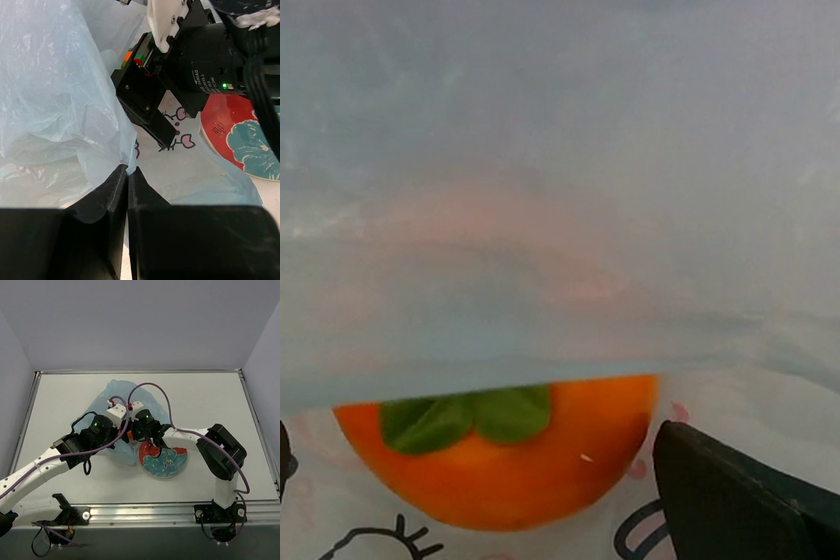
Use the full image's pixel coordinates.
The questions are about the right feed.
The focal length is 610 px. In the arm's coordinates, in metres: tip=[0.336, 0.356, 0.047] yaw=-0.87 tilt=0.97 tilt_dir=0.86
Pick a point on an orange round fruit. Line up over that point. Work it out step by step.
Orange round fruit: at (497, 452)
Spot straight below the gripper: (458, 425)
Gap right in the image: about 0.013 m
Gap up in the image: about -0.005 m
Image right, in the arm's axes = (cos(yaw), sin(yaw)) = (cos(-0.87), sin(-0.87)) = (0.645, -0.764)
Image up, in the arm's axes = (-sin(yaw), cos(yaw)) = (0.764, 0.645)
Move = gap right * image right + gap up * image up = 0.013 * (0.645, -0.764) + (-0.005) * (0.764, 0.645) = (0.005, -0.013) m
Goal = tip + move = (0.336, 0.356) + (0.005, -0.013) = (0.341, 0.343) m
Length of the move = sqrt(0.005^2 + (-0.013)^2) = 0.014 m
Lined up before moving (within 0.02 m)? 0.014 < 0.02, so yes
